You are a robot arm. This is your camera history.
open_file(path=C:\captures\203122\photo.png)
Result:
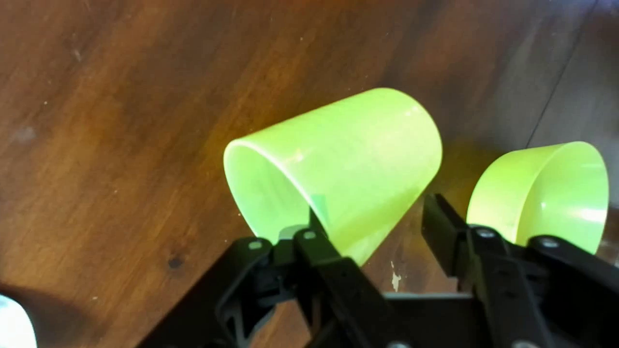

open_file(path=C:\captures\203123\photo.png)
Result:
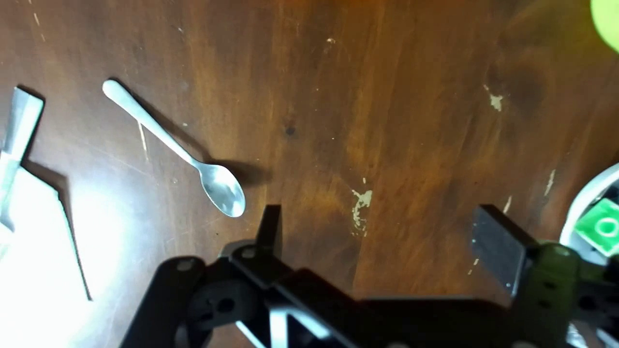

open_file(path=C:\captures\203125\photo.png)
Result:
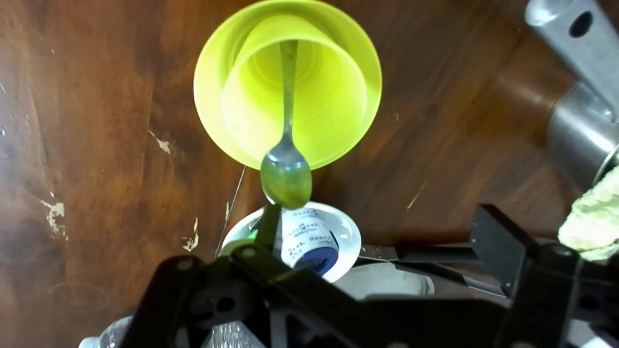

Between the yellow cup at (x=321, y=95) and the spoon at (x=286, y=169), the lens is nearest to the spoon.
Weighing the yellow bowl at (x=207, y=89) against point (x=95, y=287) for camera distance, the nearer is the yellow bowl at (x=207, y=89).
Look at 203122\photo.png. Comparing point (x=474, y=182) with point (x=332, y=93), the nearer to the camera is point (x=332, y=93).
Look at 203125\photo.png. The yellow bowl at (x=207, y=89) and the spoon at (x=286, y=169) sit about 0.080m from each other.
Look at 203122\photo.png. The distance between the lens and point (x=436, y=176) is 0.248m.
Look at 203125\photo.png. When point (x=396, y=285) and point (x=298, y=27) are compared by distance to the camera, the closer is point (x=298, y=27).
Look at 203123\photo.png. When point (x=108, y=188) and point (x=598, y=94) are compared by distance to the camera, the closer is point (x=598, y=94).
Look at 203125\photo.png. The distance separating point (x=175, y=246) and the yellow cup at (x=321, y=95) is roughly 0.225m.
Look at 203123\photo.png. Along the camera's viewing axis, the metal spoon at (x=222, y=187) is 0.285m out.
